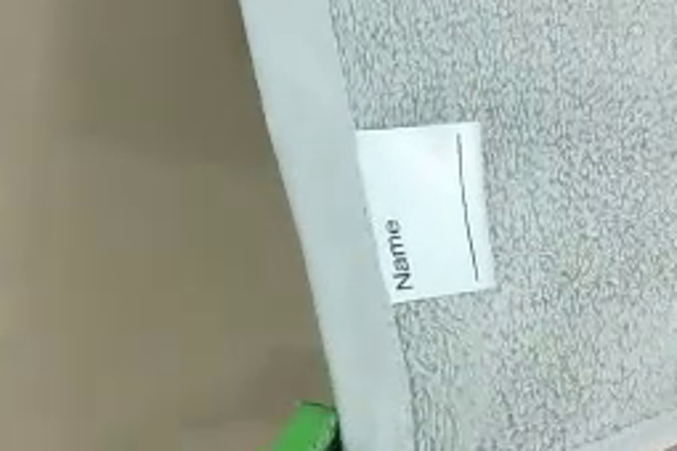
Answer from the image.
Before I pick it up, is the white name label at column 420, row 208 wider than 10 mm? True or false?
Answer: True.
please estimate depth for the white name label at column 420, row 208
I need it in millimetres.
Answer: 214 mm.
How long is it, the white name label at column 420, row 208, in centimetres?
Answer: 3.9 cm.
